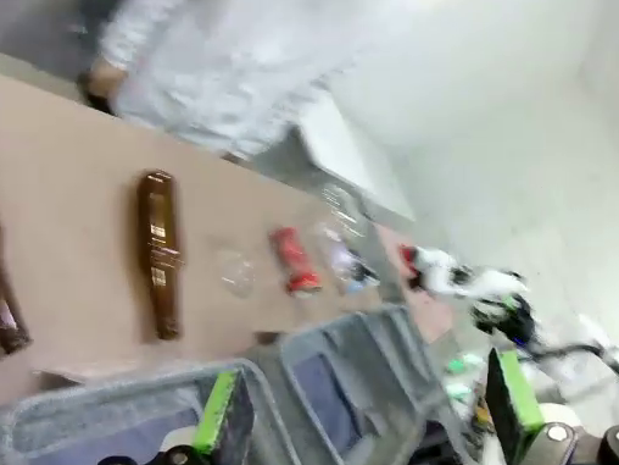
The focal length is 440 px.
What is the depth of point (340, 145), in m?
1.604
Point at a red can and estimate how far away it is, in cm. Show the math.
Pixel: (293, 260)
Edge pixels: (283, 227), (307, 293)
Span in pixels = √((307 - 283)² + (293 - 227)²) = 70 px
Real span ≈ 12.1 cm
Distance from the camera = focal length · real span / span in pixels = 440 · 12.1 / 70 = 76.1 cm
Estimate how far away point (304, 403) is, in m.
0.462
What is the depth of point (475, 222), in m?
3.490
